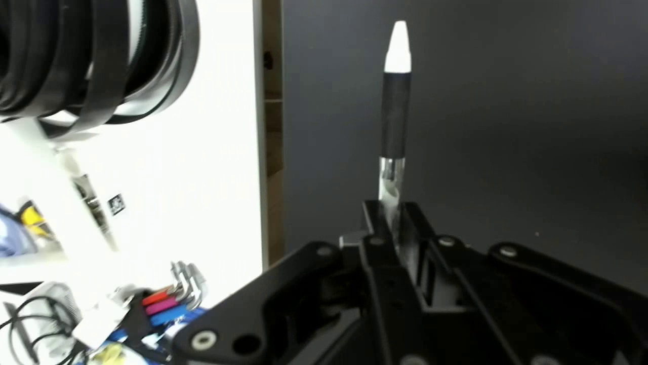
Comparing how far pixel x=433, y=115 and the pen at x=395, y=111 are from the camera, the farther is pixel x=433, y=115.
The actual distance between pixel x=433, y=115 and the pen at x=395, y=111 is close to 0.149 m.
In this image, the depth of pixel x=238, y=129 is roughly 0.368 m.
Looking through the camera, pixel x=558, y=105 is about 0.263 m away.
